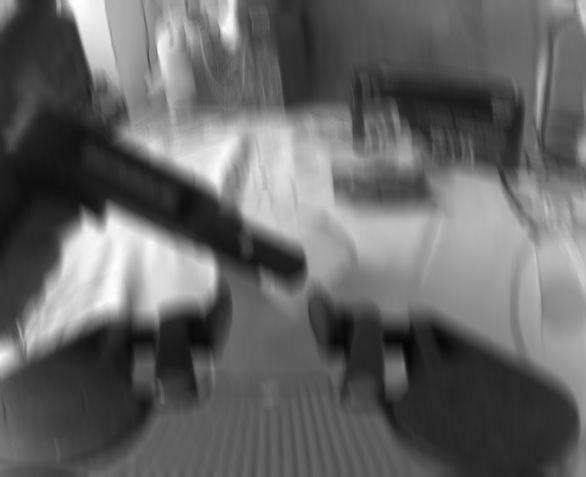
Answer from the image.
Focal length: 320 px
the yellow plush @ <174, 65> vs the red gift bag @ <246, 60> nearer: the red gift bag
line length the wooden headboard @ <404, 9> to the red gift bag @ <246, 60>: 28 centimeters
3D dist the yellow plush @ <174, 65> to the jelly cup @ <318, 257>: 59 centimeters
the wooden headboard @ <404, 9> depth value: 39 centimeters
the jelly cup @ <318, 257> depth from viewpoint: 16 centimeters
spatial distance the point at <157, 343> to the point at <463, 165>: 33 centimeters
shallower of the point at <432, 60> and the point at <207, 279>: the point at <207, 279>
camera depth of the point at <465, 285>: 17 centimeters
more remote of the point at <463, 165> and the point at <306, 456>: the point at <463, 165>
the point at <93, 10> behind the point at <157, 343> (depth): 49 centimeters
